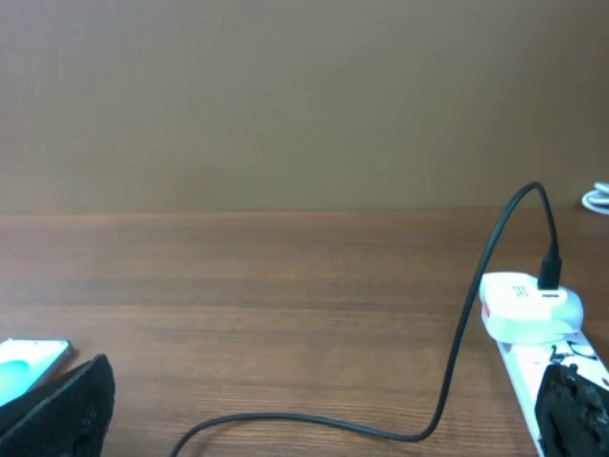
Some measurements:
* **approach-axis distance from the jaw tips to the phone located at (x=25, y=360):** 21.2 cm.
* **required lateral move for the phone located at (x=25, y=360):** Left.
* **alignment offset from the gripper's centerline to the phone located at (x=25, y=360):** Left 25.5 cm / down 18.6 cm.
